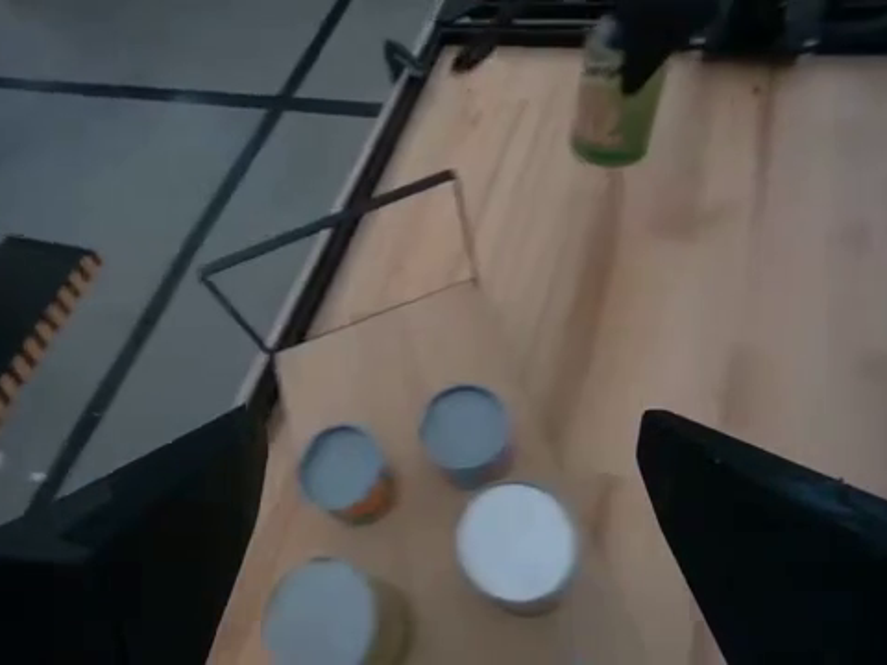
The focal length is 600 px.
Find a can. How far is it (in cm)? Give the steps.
Location: (464, 423)
Endpoints: (427, 451), (508, 419)
Apparent span = √((508 - 427)² + (451 - 419)²) = 87 px
Actual span ≈ 6.1 cm
Distance from the camera = focal length × actual span / apparent span = 600 × 6.1 / 87 = 42.1 cm
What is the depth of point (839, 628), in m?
0.07
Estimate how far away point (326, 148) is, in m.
2.05
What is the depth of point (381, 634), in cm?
34.2
